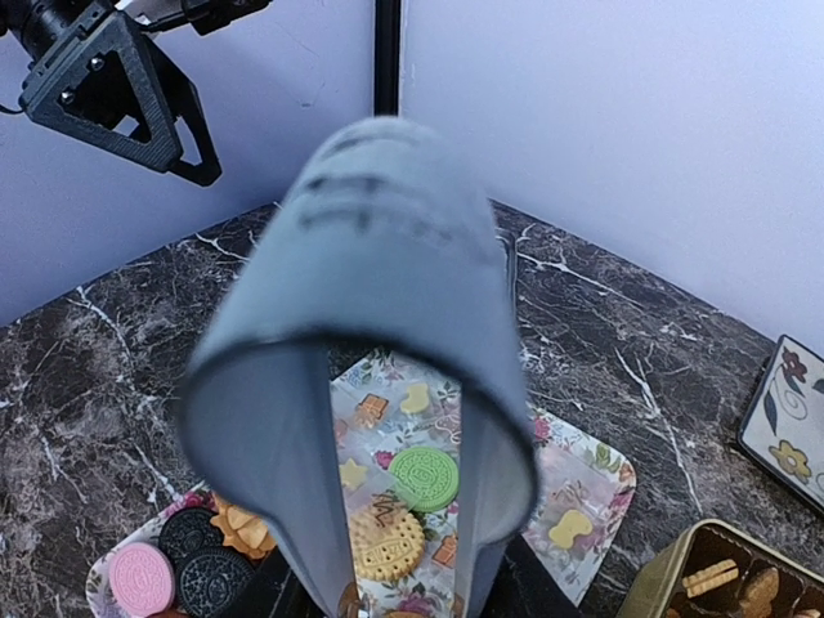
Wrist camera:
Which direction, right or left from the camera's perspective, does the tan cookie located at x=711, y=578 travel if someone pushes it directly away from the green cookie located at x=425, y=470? right
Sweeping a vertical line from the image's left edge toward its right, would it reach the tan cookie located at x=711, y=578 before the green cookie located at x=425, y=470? no
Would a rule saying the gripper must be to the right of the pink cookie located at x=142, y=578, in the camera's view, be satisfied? yes
